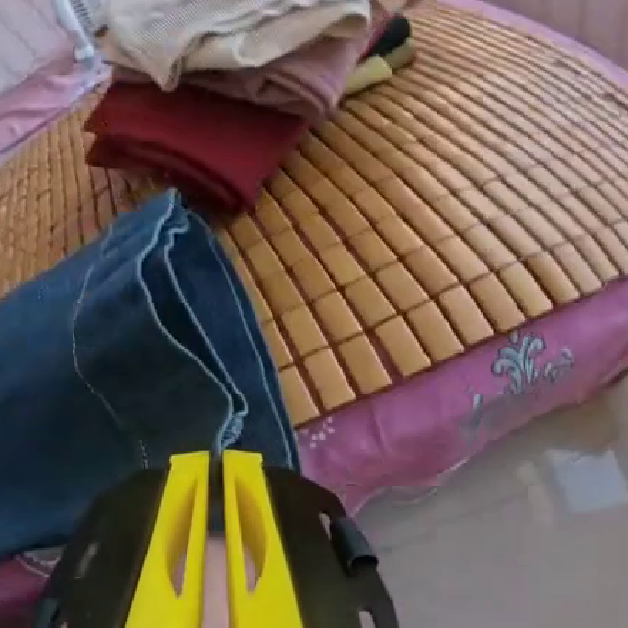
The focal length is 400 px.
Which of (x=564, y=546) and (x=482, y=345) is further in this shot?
(x=564, y=546)

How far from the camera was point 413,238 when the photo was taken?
0.319 m

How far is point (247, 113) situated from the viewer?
36.5cm

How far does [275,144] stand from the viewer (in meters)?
0.370

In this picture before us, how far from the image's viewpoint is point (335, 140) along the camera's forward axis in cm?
41.5

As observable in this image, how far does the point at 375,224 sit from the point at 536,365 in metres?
0.162

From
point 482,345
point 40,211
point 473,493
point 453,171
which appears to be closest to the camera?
point 482,345

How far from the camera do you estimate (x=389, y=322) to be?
28.0 cm

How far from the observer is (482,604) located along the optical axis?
0.572m

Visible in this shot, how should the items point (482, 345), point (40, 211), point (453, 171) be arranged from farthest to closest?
point (40, 211) > point (453, 171) > point (482, 345)

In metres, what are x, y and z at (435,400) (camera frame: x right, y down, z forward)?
(0.086, 0.056, 0.276)

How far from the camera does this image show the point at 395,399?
0.267 metres

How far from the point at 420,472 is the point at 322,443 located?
0.163 metres

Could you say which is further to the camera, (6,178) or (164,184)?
(6,178)

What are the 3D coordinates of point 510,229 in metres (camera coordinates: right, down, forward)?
(0.153, -0.073, 0.309)

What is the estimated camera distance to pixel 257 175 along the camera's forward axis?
0.363m

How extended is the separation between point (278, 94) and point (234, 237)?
13.3 centimetres

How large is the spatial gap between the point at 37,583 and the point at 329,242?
1.322 ft

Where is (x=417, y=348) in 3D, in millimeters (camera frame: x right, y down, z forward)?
(69, 20, 267)

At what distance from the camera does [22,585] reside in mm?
245

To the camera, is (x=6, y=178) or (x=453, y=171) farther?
(x=6, y=178)

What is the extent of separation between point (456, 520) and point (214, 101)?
2.411 ft

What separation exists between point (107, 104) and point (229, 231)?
0.226m
